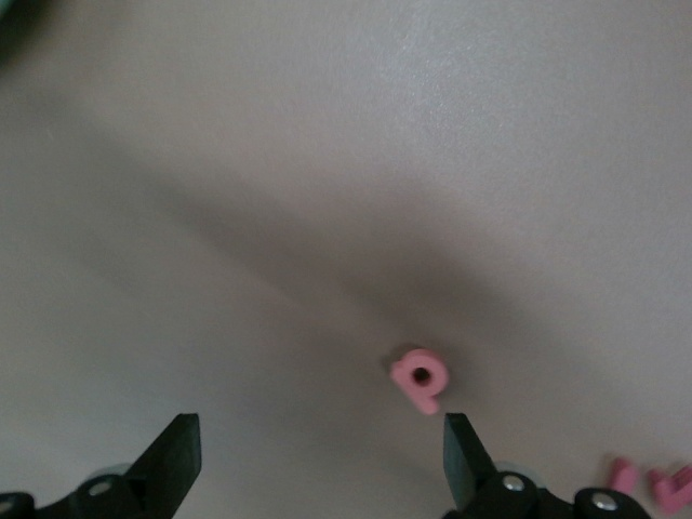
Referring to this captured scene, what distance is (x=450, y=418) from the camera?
0.143 metres

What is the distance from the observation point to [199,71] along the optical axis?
19.5 cm

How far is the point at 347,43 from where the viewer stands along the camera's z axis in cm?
18.4

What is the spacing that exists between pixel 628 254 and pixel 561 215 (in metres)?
0.037

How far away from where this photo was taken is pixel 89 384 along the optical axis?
0.250 meters

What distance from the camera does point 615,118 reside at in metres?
0.179

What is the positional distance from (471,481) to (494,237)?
0.382 ft

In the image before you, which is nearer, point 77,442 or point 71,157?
point 71,157

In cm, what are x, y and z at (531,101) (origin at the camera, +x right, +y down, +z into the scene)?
(7.9, -7.1, 18.1)

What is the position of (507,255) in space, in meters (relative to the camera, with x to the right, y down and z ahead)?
(0.076, -0.004, 0.200)

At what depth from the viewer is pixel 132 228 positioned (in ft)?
0.722

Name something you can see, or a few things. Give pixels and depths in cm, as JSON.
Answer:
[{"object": "pinkish-red letter", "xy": [421, 377], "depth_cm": 22.1}]

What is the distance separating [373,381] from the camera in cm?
22.6

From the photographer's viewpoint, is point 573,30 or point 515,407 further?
point 515,407

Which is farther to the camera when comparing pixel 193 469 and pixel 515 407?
pixel 515 407

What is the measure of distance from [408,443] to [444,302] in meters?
0.086

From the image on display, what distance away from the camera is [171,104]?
201 millimetres

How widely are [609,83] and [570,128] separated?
2.2 centimetres
